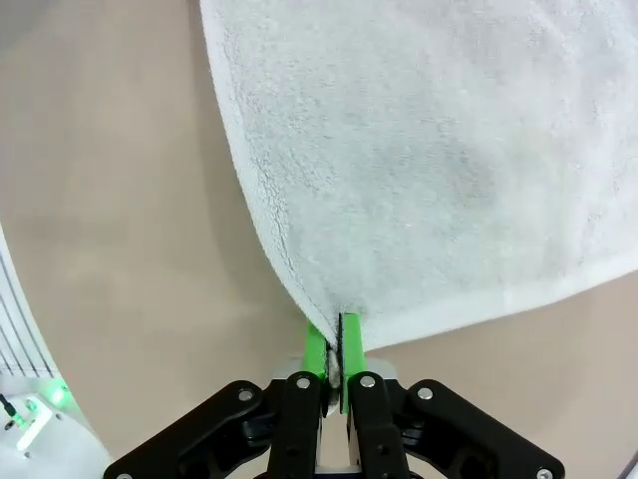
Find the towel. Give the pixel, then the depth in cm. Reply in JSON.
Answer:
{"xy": [439, 150], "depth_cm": 13.8}

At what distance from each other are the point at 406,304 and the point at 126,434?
0.678 ft

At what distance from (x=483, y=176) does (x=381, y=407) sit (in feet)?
0.339

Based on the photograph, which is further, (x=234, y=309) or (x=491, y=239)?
(x=234, y=309)

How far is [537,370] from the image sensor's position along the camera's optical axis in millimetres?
206

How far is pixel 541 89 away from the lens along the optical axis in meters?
0.136

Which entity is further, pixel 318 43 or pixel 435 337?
pixel 435 337

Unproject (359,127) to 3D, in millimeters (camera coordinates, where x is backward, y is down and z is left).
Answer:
(-136, -45, -15)

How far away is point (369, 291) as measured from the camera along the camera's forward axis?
0.509ft

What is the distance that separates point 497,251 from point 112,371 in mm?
221

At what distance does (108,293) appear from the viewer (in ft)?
0.549

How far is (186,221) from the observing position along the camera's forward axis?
0.158m

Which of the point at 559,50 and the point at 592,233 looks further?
the point at 592,233

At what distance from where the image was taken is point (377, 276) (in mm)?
153

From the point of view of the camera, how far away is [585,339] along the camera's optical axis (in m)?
0.202

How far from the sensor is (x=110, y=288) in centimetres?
16.6

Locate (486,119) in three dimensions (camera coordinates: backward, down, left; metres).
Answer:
(-0.134, -0.052, -0.069)

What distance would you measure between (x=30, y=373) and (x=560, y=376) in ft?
1.878
